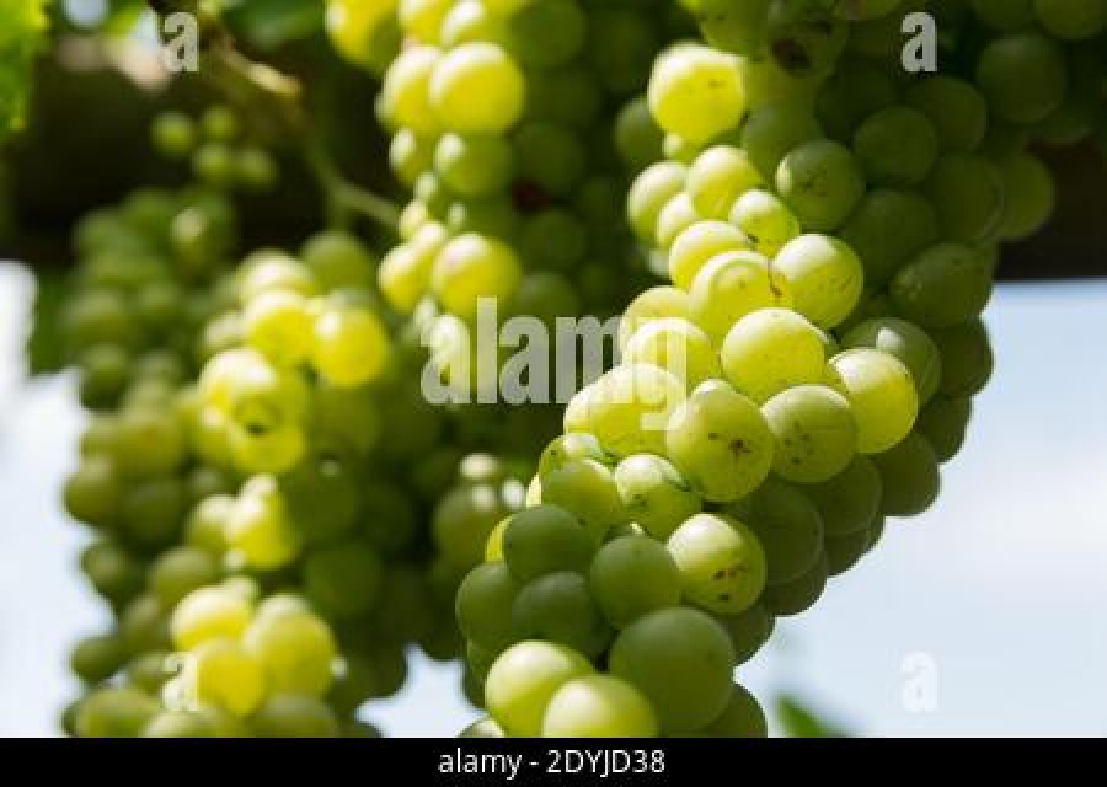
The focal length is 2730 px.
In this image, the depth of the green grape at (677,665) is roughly thirty-six centimetres.
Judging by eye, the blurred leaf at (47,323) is sixty centimetres from the camera.
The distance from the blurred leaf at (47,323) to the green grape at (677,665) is twenty-eight centimetres.
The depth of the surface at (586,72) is forty-eight centimetres.
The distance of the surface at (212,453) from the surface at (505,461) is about six centimetres.
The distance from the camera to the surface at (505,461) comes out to forty-eight centimetres.
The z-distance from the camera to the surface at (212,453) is fifty-one centimetres.
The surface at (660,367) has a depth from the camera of thirty-nine centimetres.
